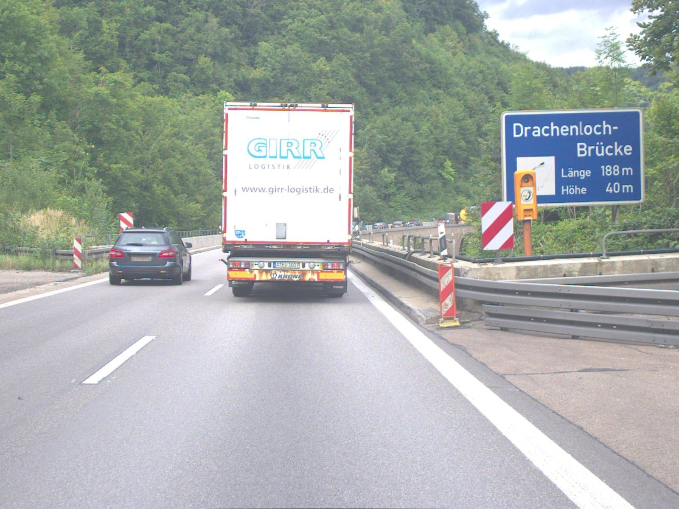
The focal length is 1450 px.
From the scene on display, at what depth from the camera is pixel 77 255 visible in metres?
49.1

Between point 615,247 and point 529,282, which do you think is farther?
point 615,247

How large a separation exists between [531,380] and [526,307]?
6.05 meters

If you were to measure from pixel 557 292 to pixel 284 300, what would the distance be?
9.29 meters

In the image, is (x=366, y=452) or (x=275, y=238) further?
(x=275, y=238)

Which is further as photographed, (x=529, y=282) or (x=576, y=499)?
(x=529, y=282)

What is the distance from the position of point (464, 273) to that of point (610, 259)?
7.75ft

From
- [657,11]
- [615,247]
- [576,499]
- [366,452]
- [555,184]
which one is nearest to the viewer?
[576,499]

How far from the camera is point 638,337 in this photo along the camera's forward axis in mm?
18050

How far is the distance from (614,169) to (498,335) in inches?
443

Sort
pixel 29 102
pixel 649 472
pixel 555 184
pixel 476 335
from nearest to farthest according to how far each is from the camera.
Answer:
1. pixel 649 472
2. pixel 476 335
3. pixel 555 184
4. pixel 29 102

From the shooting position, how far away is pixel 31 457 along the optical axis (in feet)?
30.7

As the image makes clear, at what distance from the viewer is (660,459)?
965 cm

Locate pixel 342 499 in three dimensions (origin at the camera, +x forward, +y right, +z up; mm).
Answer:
(8047, 15, -1347)

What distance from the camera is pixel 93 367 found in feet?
50.0

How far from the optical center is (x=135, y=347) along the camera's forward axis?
1779 centimetres

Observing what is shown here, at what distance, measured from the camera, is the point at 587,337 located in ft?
63.0

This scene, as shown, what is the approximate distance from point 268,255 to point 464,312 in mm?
6287

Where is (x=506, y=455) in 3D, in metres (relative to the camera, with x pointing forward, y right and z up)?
(9.68, 1.11, -1.33)

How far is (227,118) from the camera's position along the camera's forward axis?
27.4m

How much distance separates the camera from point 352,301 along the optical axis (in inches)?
1123

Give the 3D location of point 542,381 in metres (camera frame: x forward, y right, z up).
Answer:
(14.45, 2.01, -1.25)

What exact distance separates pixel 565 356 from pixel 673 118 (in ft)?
72.3
